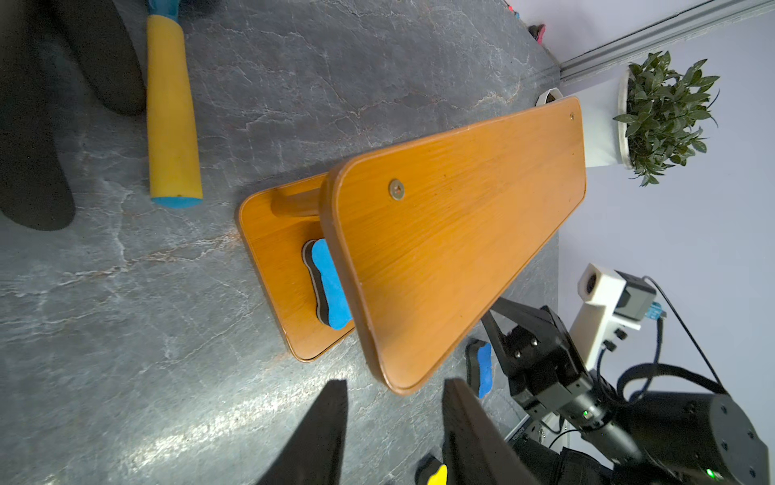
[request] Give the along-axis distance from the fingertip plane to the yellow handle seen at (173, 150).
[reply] About 9.9 cm along the axis.
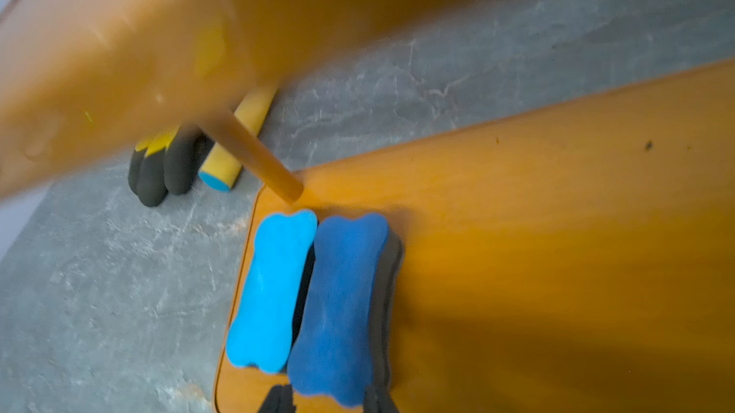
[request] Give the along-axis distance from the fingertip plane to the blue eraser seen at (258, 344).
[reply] About 4.0 cm along the axis.
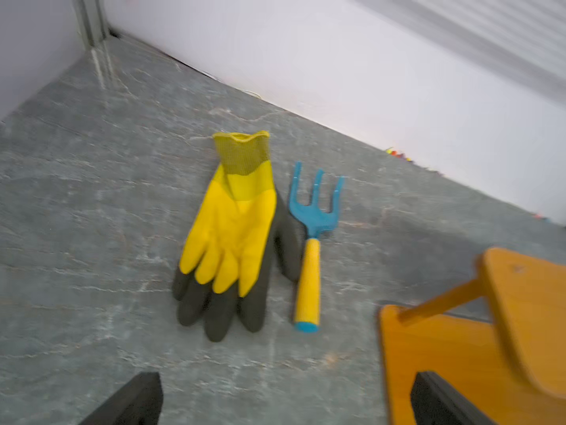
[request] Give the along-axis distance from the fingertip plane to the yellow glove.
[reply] About 21.5 cm along the axis.
